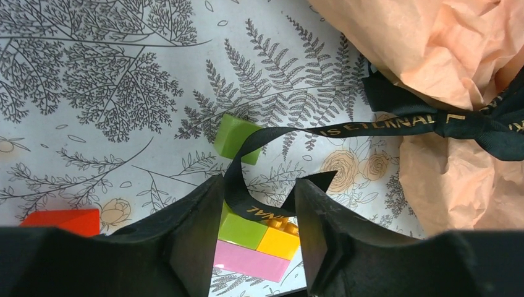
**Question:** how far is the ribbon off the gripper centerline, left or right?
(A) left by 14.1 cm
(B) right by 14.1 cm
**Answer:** (B) right by 14.1 cm

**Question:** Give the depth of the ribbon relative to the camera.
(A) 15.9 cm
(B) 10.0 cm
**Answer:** (A) 15.9 cm

